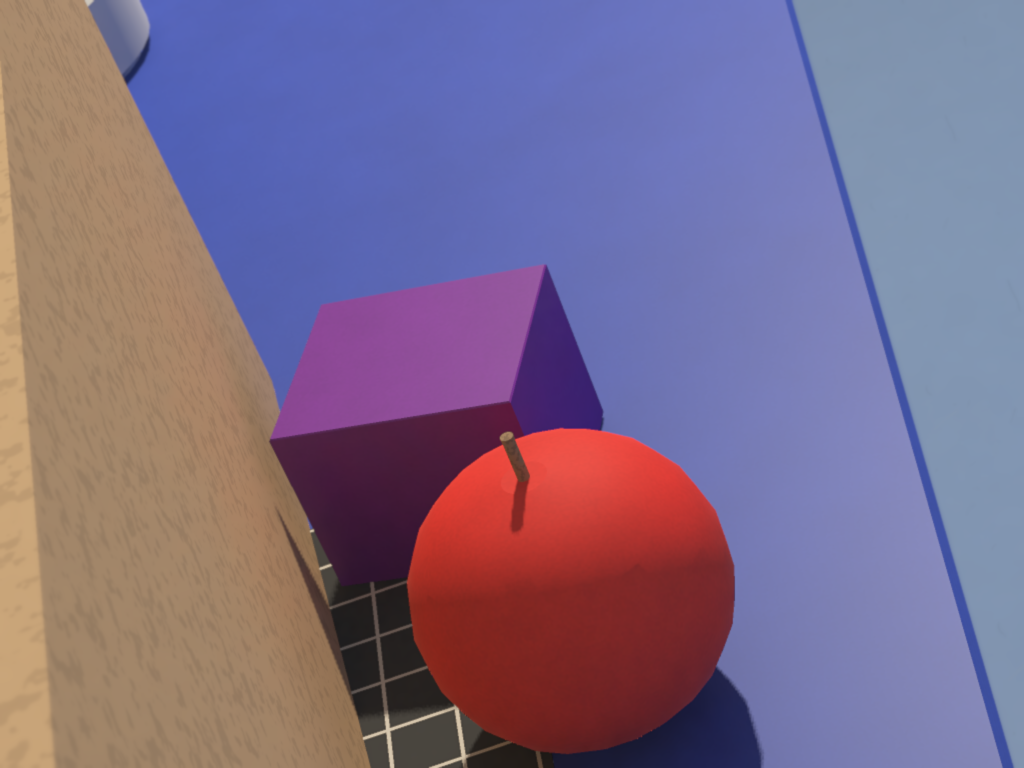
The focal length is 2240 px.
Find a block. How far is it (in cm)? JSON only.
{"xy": [421, 405], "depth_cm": 47.3}
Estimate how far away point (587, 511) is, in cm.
40.8
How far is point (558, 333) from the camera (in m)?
0.502
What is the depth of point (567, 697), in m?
0.407
